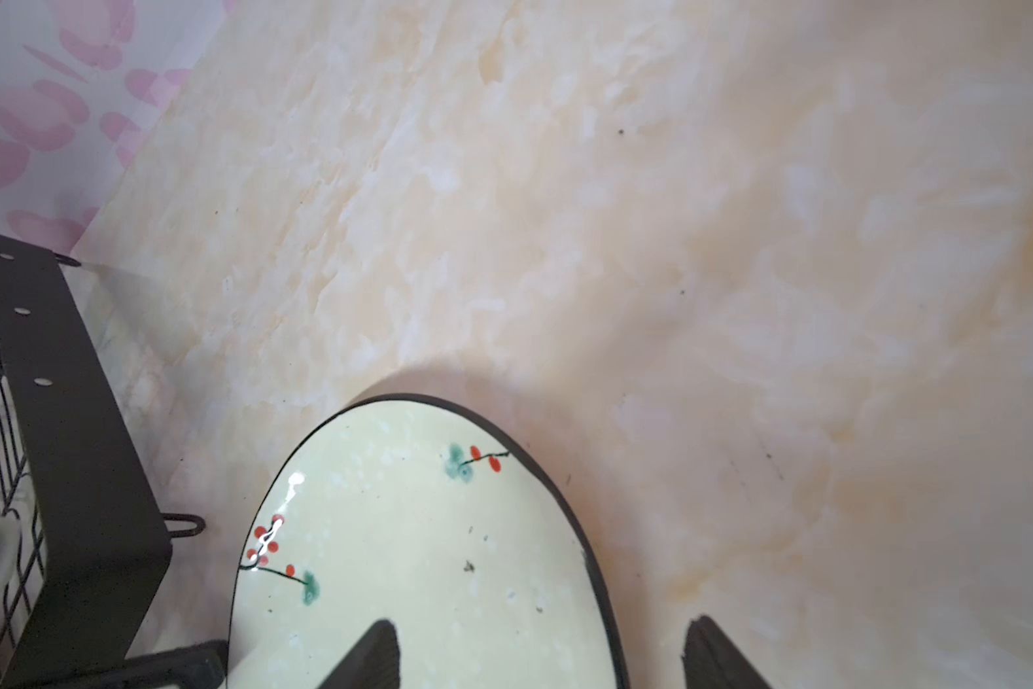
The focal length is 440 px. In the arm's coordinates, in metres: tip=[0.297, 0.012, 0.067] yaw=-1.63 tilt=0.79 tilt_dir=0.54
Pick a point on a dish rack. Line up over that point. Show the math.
Dish rack: at (23, 448)
Going straight down, the gripper lands at: (626, 585)
Gap right in the picture: about -0.323 m
Gap up in the picture: about 0.043 m
Picture right, in the arm's axes = (cos(yaw), sin(yaw)) = (cos(-1.63), sin(-1.63)) = (-0.059, -0.998)
Picture up, in the arm's axes = (-sin(yaw), cos(yaw)) = (0.998, -0.059)
Move = gap right * picture right + gap up * picture up = -0.323 * (-0.059, -0.998) + 0.043 * (0.998, -0.059) = (0.062, 0.320) m
New position = tip + move = (0.297, 0.012) + (0.062, 0.320) = (0.359, 0.332) m
Distance to move = sqrt(0.062^2 + 0.320^2) = 0.326 m
Lined up before moving (within 0.02 m)? 0.326 >= 0.02, so no
